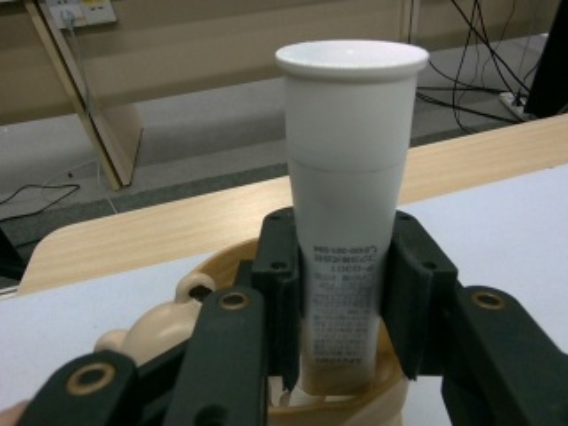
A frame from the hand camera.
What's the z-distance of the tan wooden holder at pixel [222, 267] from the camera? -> It's about 0.125 meters away.
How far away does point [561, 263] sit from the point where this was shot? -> About 0.213 meters.
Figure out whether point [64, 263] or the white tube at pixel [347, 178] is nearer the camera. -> The white tube at pixel [347, 178], by the look of it.
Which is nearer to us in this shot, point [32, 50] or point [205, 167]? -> Point [32, 50], I think.
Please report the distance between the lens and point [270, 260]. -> Estimated at 0.080 meters.
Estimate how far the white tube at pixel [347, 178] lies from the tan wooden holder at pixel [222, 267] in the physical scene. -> I'd say 0.066 meters.
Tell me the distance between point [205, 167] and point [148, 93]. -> About 0.378 meters, straight-line.
